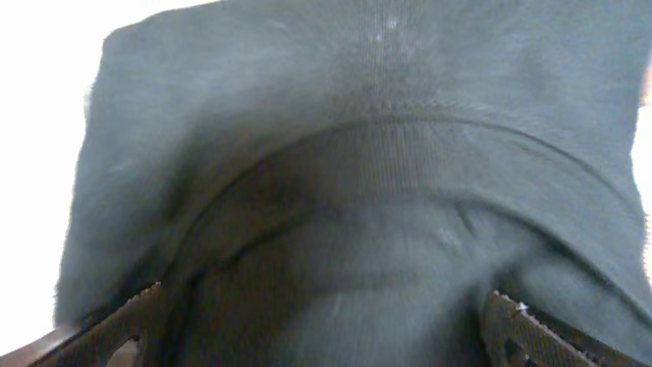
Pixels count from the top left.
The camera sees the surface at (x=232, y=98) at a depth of 4.8 inches.
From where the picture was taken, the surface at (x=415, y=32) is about 4.7 inches away.
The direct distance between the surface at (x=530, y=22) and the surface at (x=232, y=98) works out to 4.4 inches.
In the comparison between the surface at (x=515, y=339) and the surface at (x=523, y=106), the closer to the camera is the surface at (x=515, y=339).
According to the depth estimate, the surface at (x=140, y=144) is 4.7 inches from the camera.
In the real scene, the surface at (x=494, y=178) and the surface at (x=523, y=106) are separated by 1.2 inches, point to point.
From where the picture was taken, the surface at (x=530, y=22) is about 4.7 inches away.
